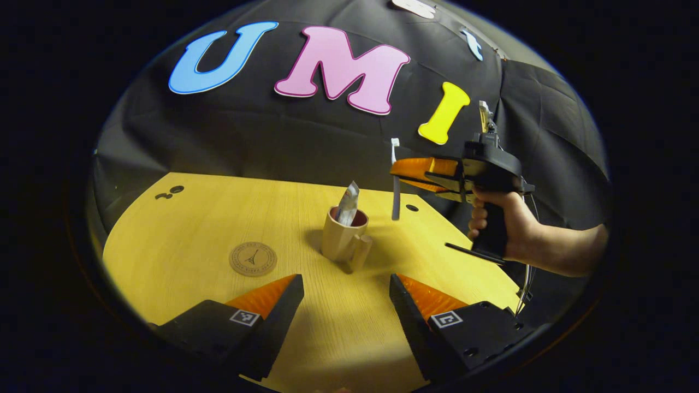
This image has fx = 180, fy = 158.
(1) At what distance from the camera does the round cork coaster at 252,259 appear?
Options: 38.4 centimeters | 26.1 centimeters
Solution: 26.1 centimeters
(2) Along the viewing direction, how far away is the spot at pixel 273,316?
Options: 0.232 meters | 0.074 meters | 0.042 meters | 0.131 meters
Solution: 0.074 meters
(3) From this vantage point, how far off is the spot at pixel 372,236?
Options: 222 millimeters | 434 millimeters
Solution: 434 millimeters
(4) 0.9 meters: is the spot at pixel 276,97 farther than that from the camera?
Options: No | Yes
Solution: No
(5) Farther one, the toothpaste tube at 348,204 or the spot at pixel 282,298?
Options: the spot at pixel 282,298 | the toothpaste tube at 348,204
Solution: the toothpaste tube at 348,204
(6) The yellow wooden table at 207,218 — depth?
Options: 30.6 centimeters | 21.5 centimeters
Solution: 30.6 centimeters
